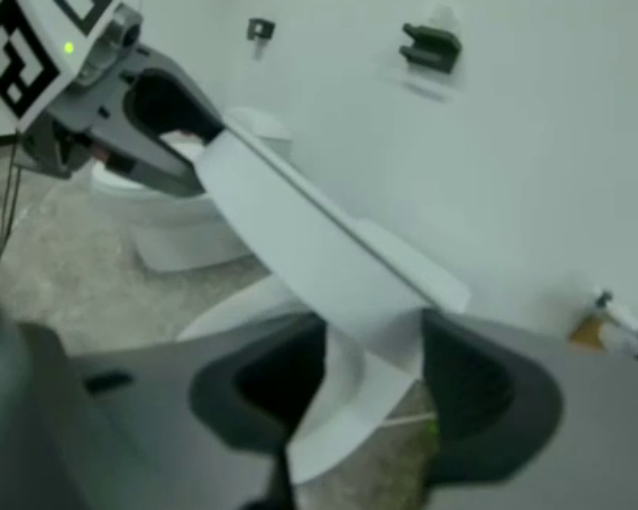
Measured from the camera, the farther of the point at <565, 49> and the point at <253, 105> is the point at <253, 105>.
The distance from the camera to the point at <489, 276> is 615 millimetres.
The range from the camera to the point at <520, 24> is 272 millimetres.
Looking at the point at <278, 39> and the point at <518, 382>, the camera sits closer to the point at <518, 382>.
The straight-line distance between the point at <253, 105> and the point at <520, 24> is 1475 millimetres.
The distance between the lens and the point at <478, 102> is 457 millimetres.
